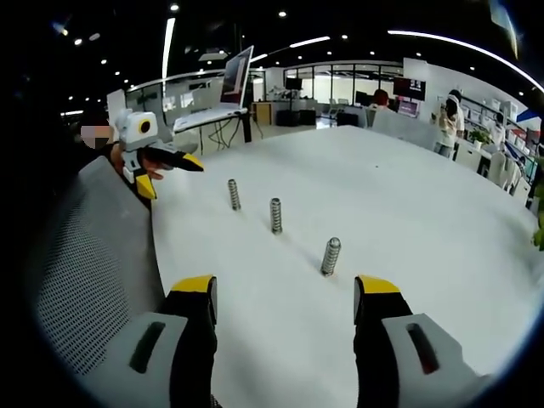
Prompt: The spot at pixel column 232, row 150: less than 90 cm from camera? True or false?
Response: true

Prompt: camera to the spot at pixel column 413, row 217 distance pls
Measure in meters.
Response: 0.288 m

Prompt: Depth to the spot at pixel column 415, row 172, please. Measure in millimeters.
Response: 474 mm

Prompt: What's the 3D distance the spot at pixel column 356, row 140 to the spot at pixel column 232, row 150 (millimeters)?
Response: 572 mm

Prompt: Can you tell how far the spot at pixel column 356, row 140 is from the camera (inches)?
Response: 30.5 in

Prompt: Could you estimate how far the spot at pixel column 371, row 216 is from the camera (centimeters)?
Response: 30.1 cm

